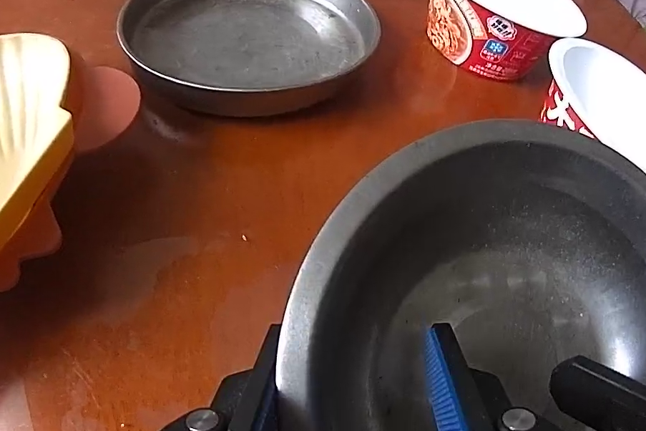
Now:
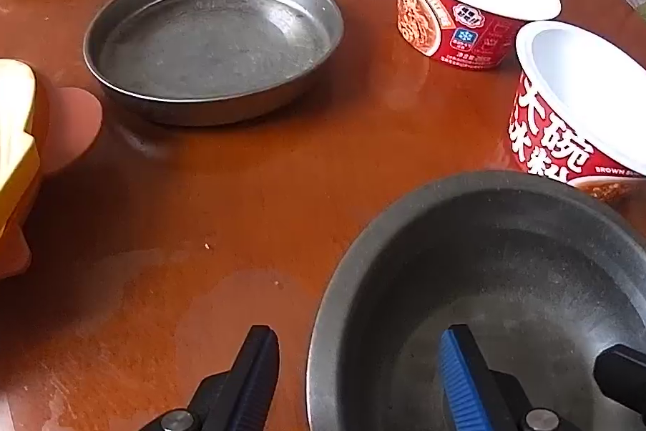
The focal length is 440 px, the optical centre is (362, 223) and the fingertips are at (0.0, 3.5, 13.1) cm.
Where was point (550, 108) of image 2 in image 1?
[581, 122]
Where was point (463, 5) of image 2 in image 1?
[497, 17]
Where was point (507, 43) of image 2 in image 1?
[535, 57]
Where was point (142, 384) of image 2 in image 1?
[174, 375]
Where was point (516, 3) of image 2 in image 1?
[547, 19]
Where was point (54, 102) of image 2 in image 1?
[88, 79]
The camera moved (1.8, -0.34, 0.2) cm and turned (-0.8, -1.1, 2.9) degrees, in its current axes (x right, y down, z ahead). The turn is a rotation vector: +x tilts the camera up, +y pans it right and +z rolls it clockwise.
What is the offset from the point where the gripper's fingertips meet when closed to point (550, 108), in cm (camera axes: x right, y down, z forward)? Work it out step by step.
In image 1: (581, 122)
Lens distortion: too large to triangulate
Depth ~ 17.2 cm
Right of the camera ~ 8.0 cm
Down from the camera ~ -4.9 cm
From the fingertips = (right, down, depth) - fingertips = (8.0, -4.9, 17.2) - (0.0, 3.5, 13.1) = (8.0, -8.4, 4.1) cm
Is that point where the fingertips would close? no
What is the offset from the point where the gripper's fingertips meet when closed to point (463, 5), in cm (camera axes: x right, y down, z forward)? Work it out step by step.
In image 1: (497, 17)
Lens distortion: too large to triangulate
Depth ~ 20.2 cm
Right of the camera ~ 5.2 cm
Down from the camera ~ -11.2 cm
From the fingertips = (right, down, depth) - fingertips = (5.2, -11.2, 20.2) - (0.0, 3.5, 13.1) = (5.2, -14.7, 7.1) cm
Is that point where the fingertips would close? no
